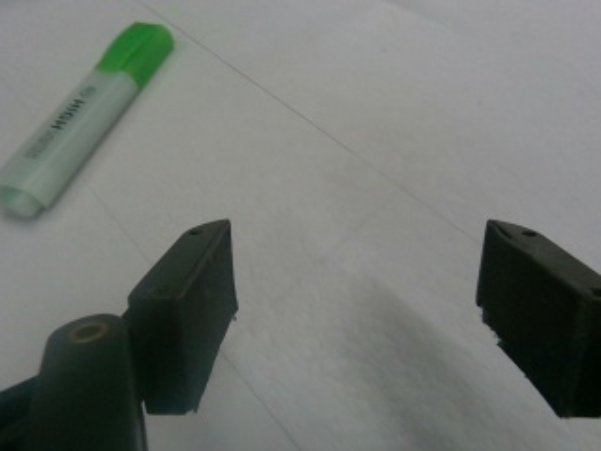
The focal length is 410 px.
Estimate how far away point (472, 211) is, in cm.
16.3
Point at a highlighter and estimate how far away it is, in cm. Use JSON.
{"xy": [77, 117], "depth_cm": 18.5}
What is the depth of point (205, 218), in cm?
17.0
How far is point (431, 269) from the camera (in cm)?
15.2
